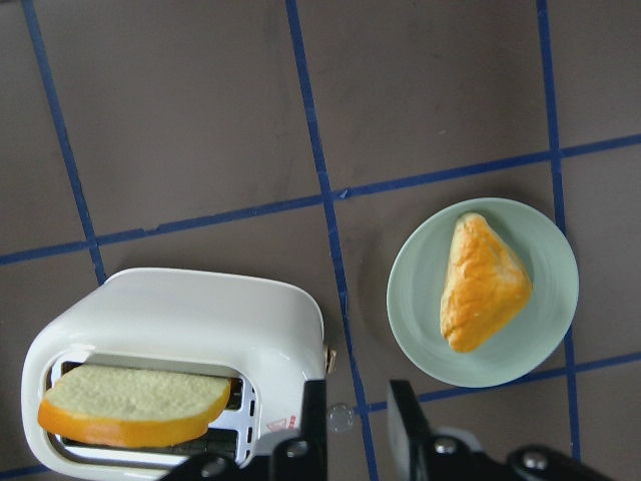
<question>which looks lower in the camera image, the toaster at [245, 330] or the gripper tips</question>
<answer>the gripper tips</answer>
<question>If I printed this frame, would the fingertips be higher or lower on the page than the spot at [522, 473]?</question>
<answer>higher</answer>
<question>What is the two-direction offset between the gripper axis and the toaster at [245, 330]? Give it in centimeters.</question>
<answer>left 7.0 centimeters, down 2.5 centimeters</answer>
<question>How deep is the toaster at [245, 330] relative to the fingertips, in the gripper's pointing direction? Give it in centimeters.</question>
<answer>18.3 centimeters</answer>
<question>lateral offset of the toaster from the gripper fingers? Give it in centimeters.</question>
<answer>left 7.0 centimeters</answer>
